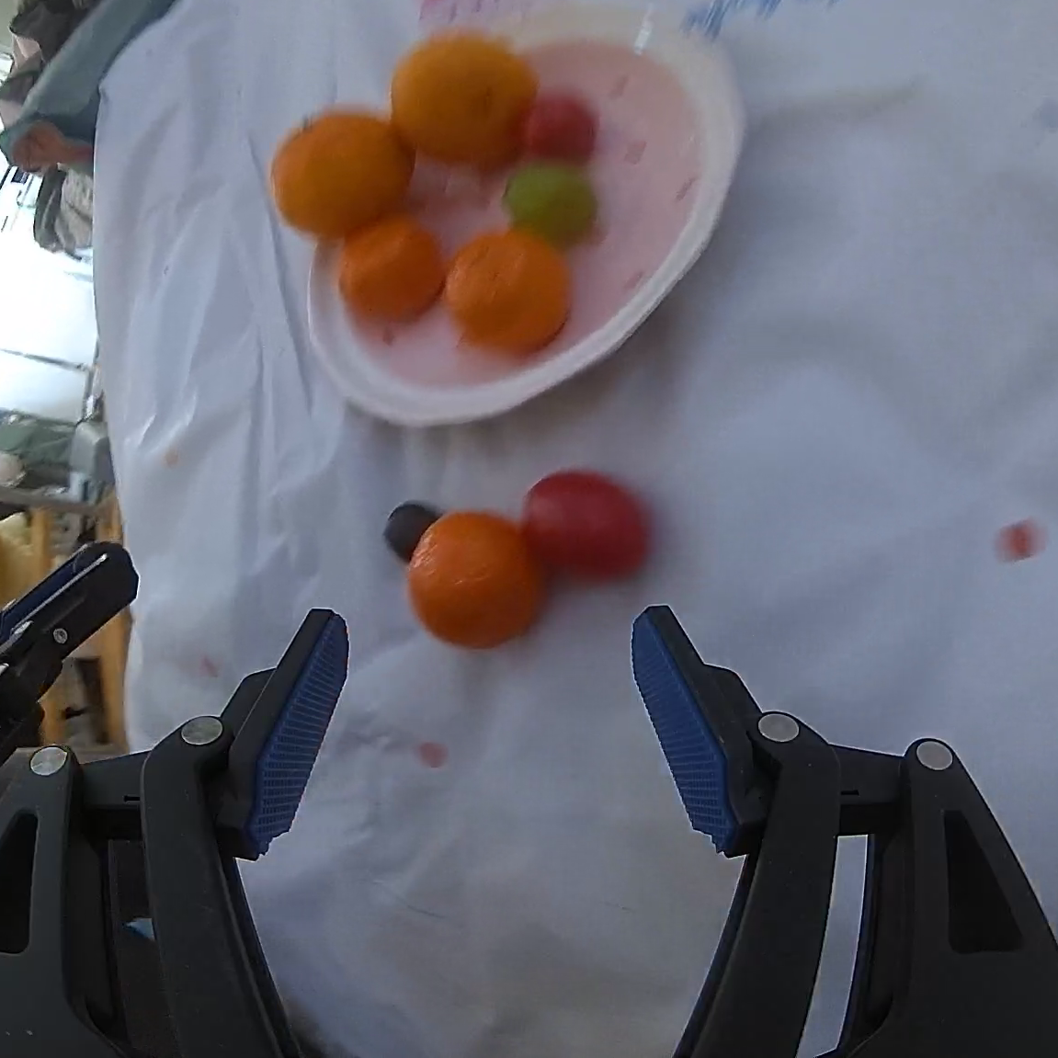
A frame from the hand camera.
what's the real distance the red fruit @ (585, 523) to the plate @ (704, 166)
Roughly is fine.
Roughly 115 millimeters in a straight line.
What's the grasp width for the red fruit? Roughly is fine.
About 38 millimeters.
